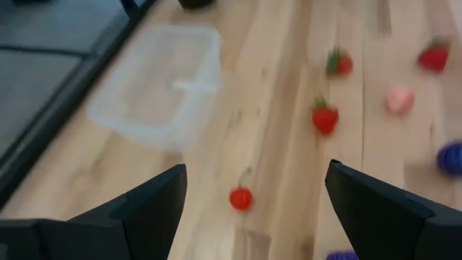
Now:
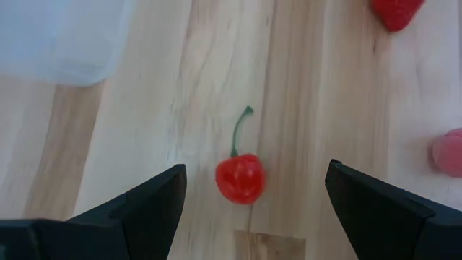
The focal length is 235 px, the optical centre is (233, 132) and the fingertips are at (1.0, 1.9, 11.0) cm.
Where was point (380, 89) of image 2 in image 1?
[318, 164]
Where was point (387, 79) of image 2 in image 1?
[322, 159]
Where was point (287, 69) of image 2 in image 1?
[270, 151]
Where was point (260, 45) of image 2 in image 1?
[259, 139]
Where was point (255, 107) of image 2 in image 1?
[252, 168]
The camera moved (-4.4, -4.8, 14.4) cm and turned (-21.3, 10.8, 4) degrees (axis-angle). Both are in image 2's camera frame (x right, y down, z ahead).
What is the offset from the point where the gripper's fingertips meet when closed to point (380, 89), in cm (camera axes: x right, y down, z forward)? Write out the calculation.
Same point in image 1: (318, 164)
Lens distortion: small
With the camera's turn undone = (318, 164) rotated by (21.3, -10.8, -4) degrees = (270, 71)
Disparity in x = 270 - 380 = -110 px
Pixels from centre = 270 - 233 = 37 px
Depth = (focal length · move right - pixels from centre · move ahead) / disparity = (235 · (-4.4) - 37 · 14.4) / (-110) = (-1034 - 532.8) / (-110) = -1566.8 / (-110) = 14.2 cm
Right of the camera = (x - centre x) · depth / focal length = (380 - 233) · 14.2 / 235 = 8.9 cm
Down from the camera = (y - centre y) · depth / focal length = (89 - 132) · 14.2 / 235 = -2.6 cm
From the fingertips = (right, down, depth) - fingertips = (8.9, -2.6, 14.2) - (1.0, 1.9, 11.0) = (7.9, -4.5, 3.2) cm
Between the fingers? no
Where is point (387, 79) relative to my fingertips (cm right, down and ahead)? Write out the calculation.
Same point in image 1: (322, 159)
Lens distortion: small
With the camera's turn undone = (322, 159) rotated by (21.3, -10.8, -4) degrees = (274, 66)
Disparity in x = 274 - 387 = -113 px
Pixels from centre = 274 - 233 = 41 px
Depth = (focal length · move right - pixels from centre · move ahead) / disparity = (235 · (-4.4) - 41 · 14.4) / (-113) = (-1034 - 590.4) / (-113) = -1624.4 / (-113) = 14.4 cm
Right of the camera ≈ 9.6 cm
Down from the camera ≈ -3.3 cm
From the fingertips = (right, down, depth) - fingertips = (9.6, -3.3, 14.4) - (1.0, 1.9, 11.0) = (8.6, -5.2, 3.4) cm
Between the fingers? no
